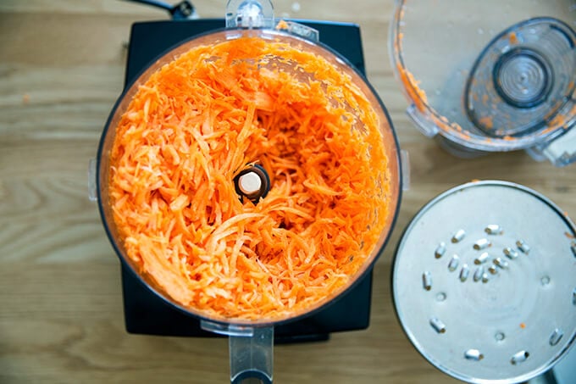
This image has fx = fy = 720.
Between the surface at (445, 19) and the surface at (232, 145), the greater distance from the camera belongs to the surface at (445, 19).
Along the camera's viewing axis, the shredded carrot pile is 47.5 cm out.
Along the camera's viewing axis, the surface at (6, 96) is 56.2 cm out.
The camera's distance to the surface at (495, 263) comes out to 53.0 cm.
